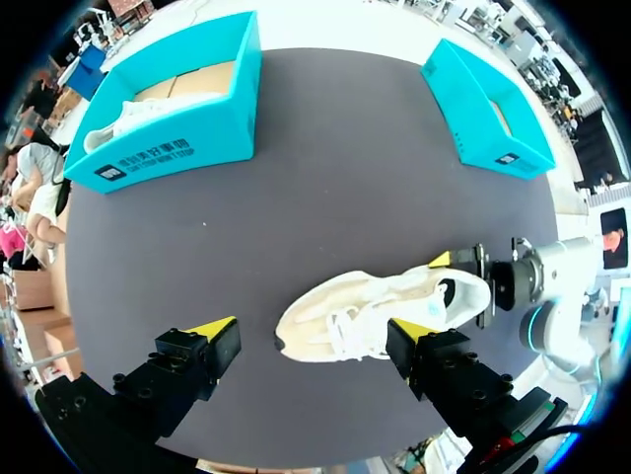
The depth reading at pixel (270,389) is 269 mm.
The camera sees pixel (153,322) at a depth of 261 mm.
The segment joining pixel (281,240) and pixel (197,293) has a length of 154 mm.
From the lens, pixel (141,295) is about 263 mm away.
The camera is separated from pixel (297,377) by 275 mm.
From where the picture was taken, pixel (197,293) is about 275 mm away.
